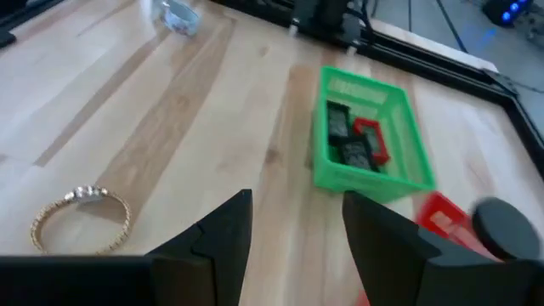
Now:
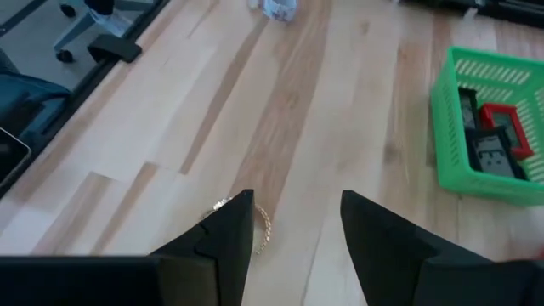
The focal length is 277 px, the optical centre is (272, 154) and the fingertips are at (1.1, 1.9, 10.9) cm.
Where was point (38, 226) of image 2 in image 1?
out of view
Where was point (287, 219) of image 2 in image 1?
[157, 213]
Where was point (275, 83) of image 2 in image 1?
[167, 88]
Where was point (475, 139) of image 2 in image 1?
[344, 144]
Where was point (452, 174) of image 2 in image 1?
[321, 170]
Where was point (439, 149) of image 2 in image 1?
[315, 153]
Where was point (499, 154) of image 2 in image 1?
[362, 156]
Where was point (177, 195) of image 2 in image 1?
[24, 187]
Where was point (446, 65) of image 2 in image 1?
[320, 80]
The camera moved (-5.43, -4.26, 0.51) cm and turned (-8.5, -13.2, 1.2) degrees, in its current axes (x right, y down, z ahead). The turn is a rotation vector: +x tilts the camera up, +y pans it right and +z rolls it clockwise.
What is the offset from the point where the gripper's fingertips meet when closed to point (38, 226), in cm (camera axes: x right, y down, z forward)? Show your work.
Same point in image 1: out of view, so can't triangulate
Estimated depth: about 23.2 cm
Right of the camera: about -19.8 cm
Down from the camera: about 6.1 cm
Offset = (right, down, depth) - fingertips = (-19.8, 6.1, 23.2) - (1.1, 1.9, 10.9) = (-20.9, 4.2, 12.3) cm
Is that point where the fingertips would close? no
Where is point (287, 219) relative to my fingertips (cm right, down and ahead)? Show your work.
Same point in image 1: (157, 213)
Lens distortion: small
With the camera's turn undone = (157, 213) rotated by (8.5, 13.2, -1.2) degrees = (229, 170)
Shift in x = 229 - 287 = -58 px
Pixels from centre = 229 - 272 = -43 px
Depth = (focal length * move right - pixels from centre * move ahead) / shift = (277 * (-5.43) - (-43) * 0.51) / (-58) = (-1504.11 - (-21.93)) / (-58) = -1482.18 / (-58) = 25.6 cm
Right of the camera = (x - centre x) * depth / focal length = (287 - 272) * 25.6 / 277 = 1.4 cm
Down from the camera = (y - centre y) * depth / focal length = (219 - 154) * 25.6 / 277 = 6.0 cm
Offset = (right, down, depth) - fingertips = (1.4, 6.0, 25.6) - (1.1, 1.9, 10.9) = (0.3, 4.1, 14.7) cm
Is that point where the fingertips would close? no
